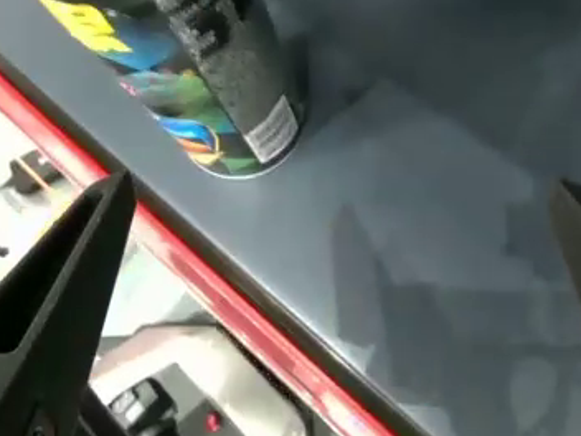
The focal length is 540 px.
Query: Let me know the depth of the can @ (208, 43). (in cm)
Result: 16.4
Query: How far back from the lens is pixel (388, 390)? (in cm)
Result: 23.5
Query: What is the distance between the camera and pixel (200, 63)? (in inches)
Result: 6.7
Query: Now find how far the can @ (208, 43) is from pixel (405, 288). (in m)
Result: 0.141
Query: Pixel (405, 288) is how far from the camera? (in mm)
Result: 246
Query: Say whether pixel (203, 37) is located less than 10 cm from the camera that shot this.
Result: no
